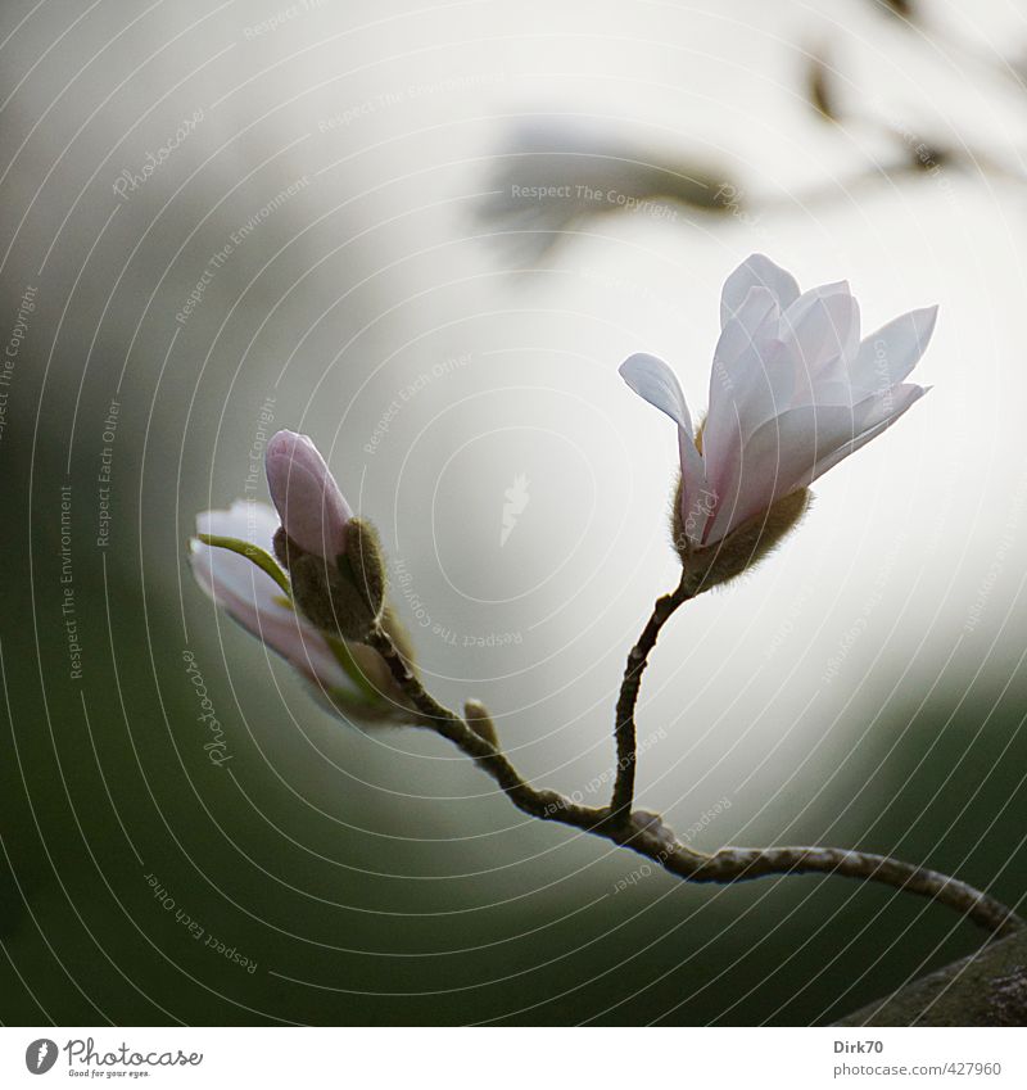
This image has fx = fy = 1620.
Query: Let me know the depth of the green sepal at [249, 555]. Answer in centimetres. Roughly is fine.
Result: Around 28 centimetres.
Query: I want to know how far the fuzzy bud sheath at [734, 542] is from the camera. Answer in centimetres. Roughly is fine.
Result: Around 29 centimetres.
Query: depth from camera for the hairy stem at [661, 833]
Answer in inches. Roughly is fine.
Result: Around 12 inches.
